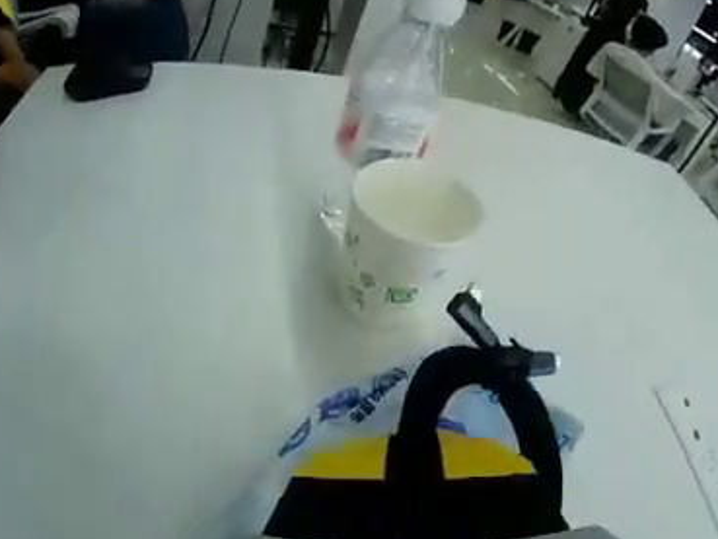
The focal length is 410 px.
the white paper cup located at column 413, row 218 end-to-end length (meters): 0.10
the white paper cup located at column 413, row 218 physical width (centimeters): 6
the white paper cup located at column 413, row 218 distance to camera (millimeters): 209
